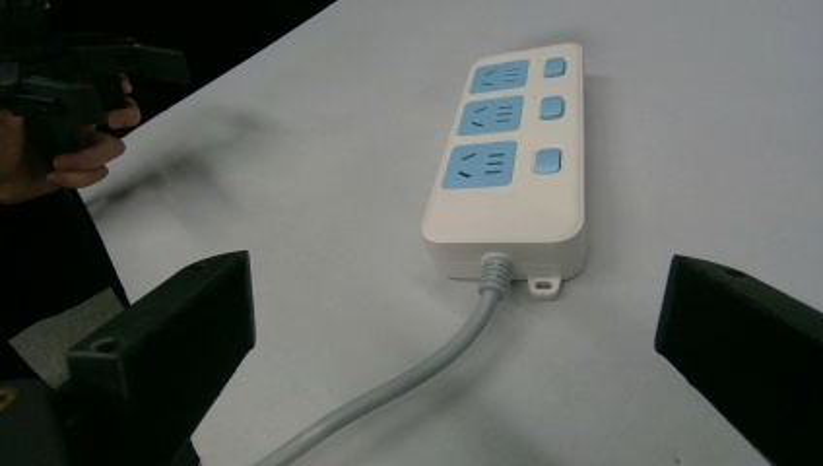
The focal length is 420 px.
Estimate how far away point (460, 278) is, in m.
0.205
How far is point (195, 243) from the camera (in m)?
0.306
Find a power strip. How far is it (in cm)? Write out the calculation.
Pixel: (503, 210)
Endpoints: (439, 170), (583, 170)
Apparent span = 583 - 439 = 144 px
True span ≈ 6.9 cm
Depth = focal length · true span / apparent span = 420 · 6.9 / 144 = 20.1 cm
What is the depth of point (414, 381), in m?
0.163
